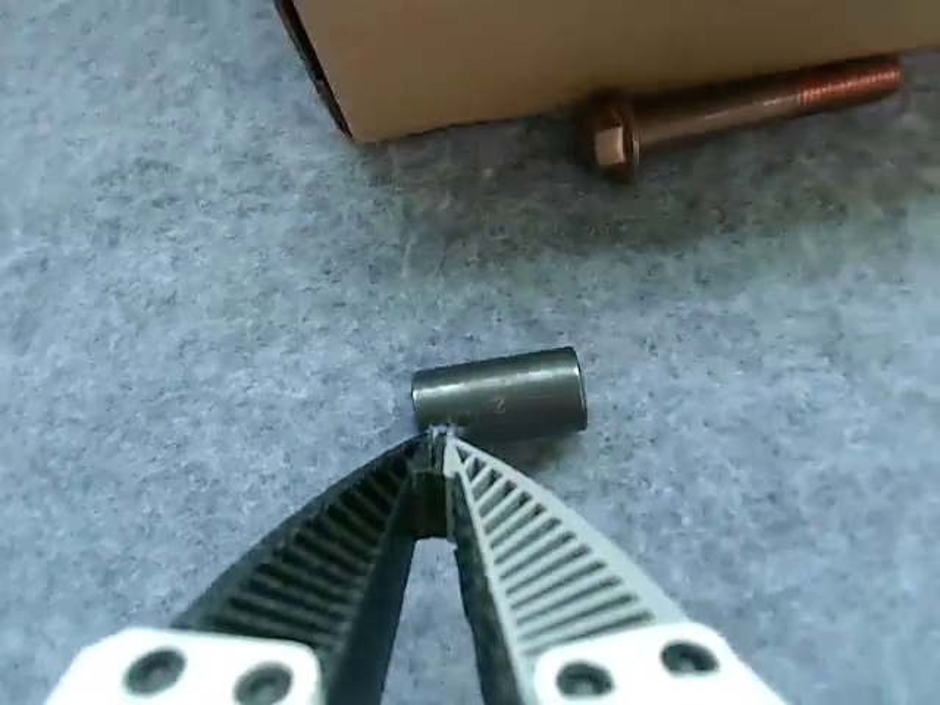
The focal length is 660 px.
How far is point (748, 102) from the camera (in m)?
0.15
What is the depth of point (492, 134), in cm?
16.1
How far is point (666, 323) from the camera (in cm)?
14.6
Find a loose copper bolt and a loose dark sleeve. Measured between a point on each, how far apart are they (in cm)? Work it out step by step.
Loose copper bolt: pixel (733, 106), depth ≈ 14.9 cm
Loose dark sleeve: pixel (500, 397), depth ≈ 13.1 cm
Gap across the image ≈ 8.3 cm
Depth gap = 14.9 − 13.1 = 1.8 cm
Distance = √(gap across the image² + depth gap²) = √(8.3² + 1.8²) = 8.5 cm
